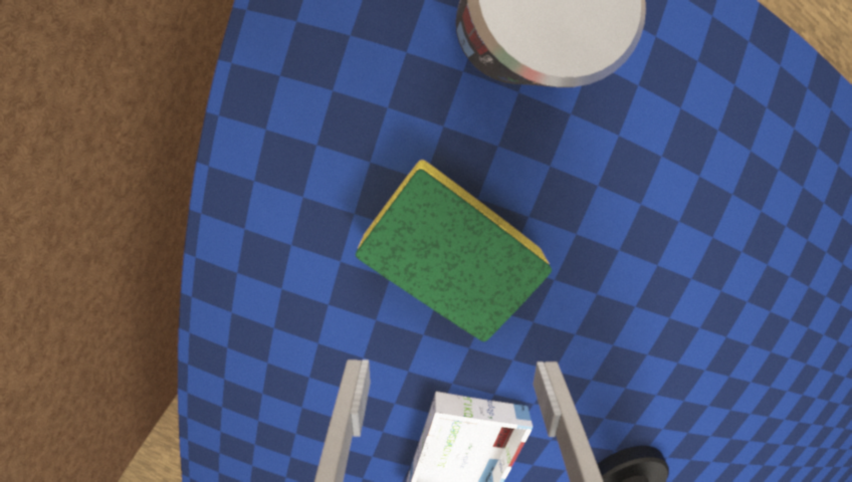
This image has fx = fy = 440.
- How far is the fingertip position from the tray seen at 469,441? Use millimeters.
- 244 mm
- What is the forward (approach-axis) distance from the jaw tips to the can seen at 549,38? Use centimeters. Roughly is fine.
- 4 cm
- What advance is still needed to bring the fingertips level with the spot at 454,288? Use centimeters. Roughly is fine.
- 12 cm
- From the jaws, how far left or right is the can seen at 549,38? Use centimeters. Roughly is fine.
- 4 cm right
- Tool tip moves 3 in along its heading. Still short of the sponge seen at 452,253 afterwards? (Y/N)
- Y
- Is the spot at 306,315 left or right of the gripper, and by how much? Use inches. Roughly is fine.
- 4 in left
